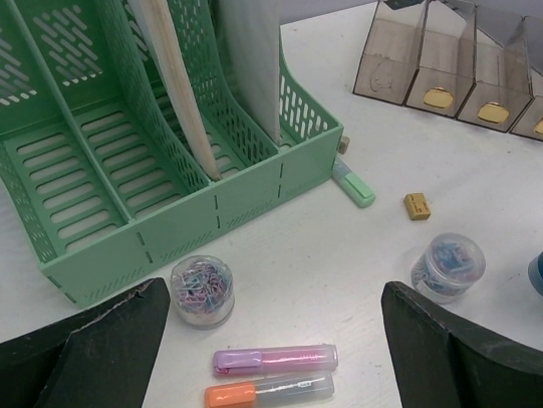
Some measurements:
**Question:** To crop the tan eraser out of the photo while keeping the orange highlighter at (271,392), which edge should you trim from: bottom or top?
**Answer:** Top

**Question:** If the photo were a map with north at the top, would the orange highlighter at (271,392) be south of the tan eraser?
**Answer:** Yes

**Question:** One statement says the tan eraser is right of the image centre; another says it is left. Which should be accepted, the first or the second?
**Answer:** The first

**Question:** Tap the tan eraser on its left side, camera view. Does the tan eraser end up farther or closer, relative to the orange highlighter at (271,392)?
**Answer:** Farther

